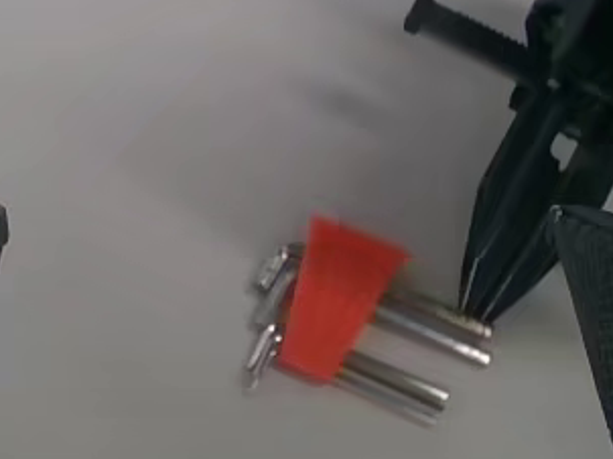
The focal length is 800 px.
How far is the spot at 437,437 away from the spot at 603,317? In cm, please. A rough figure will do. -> 13 cm
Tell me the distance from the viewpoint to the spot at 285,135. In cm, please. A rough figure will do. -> 27 cm
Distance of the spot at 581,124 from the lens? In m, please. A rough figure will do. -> 0.23 m
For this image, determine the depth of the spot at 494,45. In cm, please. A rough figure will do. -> 24 cm
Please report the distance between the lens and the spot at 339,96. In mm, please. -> 283 mm
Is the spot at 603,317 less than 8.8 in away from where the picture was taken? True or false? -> true
